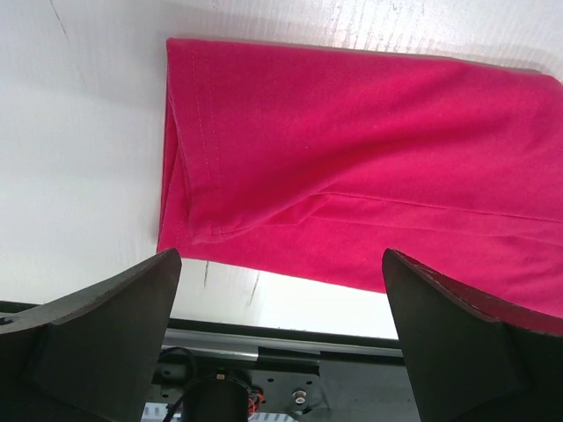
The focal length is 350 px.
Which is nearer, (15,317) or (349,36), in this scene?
(15,317)

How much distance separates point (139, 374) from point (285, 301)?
192 mm

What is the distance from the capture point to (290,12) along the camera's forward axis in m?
0.18

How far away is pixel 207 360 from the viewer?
0.33 m

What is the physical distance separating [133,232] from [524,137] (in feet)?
0.87

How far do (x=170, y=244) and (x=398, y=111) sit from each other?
16.9 centimetres

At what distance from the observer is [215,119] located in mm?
191

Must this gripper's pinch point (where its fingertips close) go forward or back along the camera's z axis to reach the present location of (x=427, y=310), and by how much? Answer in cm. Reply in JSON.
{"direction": "back", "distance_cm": 4.6}

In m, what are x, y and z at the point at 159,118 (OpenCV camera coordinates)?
(-0.073, -0.058, 0.202)

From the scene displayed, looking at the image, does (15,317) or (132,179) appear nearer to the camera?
(15,317)

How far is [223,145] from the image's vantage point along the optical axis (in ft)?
0.66

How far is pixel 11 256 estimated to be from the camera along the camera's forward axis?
25.0cm

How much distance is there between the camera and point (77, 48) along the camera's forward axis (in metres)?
0.18

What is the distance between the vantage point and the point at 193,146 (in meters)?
0.20

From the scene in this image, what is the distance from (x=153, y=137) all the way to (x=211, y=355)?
0.22 metres

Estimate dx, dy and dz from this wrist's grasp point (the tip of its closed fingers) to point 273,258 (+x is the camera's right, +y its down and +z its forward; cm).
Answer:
(-0.7, 1.4, 10.8)

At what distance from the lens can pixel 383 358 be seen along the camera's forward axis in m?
0.35

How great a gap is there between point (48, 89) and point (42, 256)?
12.7 centimetres

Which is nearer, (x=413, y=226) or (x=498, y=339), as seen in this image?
(x=498, y=339)

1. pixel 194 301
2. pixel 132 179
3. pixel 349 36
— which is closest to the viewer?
pixel 349 36

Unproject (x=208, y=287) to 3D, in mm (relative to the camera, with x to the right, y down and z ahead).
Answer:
(-62, 57, 279)

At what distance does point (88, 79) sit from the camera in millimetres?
188

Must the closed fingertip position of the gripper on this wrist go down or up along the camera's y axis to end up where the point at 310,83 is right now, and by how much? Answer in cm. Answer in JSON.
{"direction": "up", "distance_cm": 8.9}

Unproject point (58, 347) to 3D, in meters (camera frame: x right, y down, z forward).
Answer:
(-0.046, 0.027, 0.070)

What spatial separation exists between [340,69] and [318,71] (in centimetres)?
1.2

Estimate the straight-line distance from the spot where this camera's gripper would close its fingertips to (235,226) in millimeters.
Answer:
71

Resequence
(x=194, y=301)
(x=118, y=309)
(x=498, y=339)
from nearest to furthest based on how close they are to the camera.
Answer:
(x=498, y=339)
(x=118, y=309)
(x=194, y=301)
